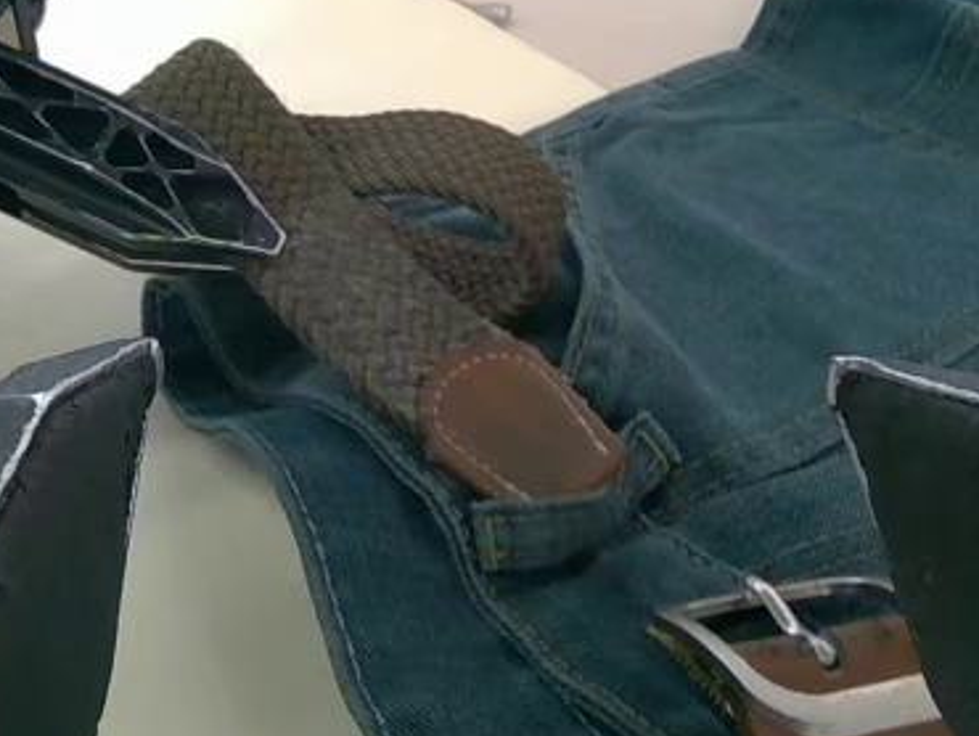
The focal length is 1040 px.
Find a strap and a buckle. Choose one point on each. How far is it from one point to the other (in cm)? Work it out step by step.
Strap: at (390, 297), depth ≈ 21.2 cm
Buckle: at (747, 684), depth ≈ 16.0 cm
Offset across the image ≈ 8.1 cm
Depth offset = 21.2 - 16.0 = 5.2 cm
Total distance = √(offset across the image² + depth offset²) = √(8.1² + 5.2²) = 9.6 cm
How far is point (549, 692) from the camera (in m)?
0.178
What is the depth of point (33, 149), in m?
0.194
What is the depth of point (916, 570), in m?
0.091
